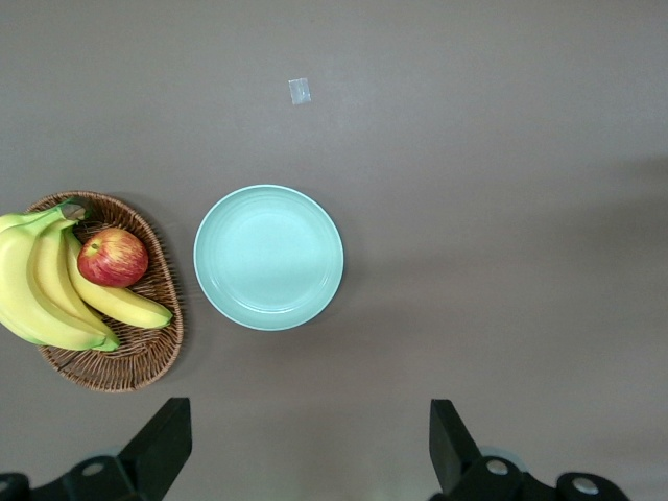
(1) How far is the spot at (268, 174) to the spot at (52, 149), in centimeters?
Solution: 28.5
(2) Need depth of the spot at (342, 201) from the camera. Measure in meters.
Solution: 0.549
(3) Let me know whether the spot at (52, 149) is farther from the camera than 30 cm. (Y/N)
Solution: Y
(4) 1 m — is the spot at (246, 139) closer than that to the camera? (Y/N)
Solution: Y
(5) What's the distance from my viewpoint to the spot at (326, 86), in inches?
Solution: 20.5
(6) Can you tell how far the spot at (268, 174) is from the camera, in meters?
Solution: 0.540
